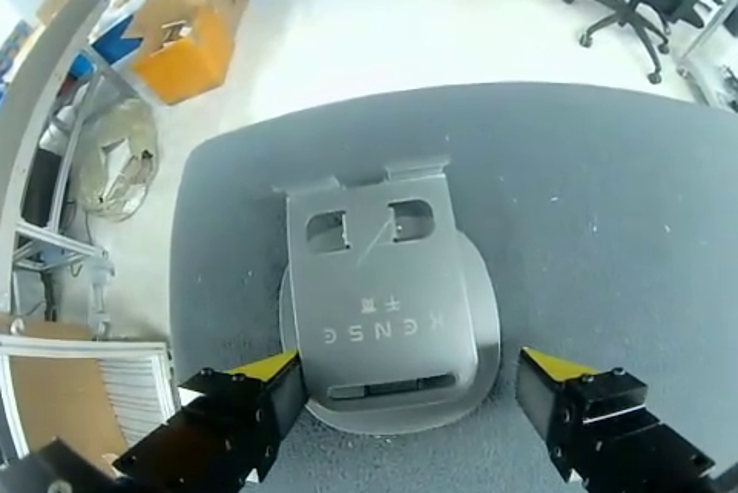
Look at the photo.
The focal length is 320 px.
The grey metal phone stand at (385, 301) measures 9 centimetres across.
In terms of distance to the camera, between the grey metal phone stand at (385, 301) and the box at (184, 54) the larger belongs to the box.
